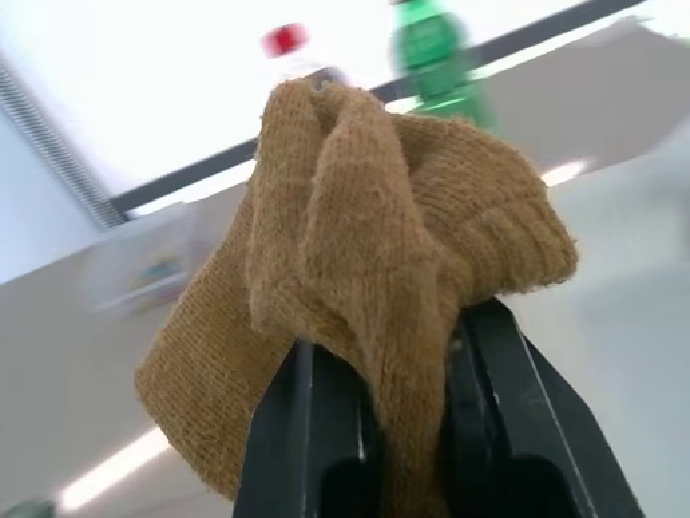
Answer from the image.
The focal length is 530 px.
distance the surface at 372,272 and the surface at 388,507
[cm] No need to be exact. That's roughly 3 centimeters.
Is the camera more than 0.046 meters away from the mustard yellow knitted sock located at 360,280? yes
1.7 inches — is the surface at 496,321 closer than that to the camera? no
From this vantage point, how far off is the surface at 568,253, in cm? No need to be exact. About 8 centimeters from the camera.
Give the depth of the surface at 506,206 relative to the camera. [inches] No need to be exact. It's roughly 3 inches from the lens.
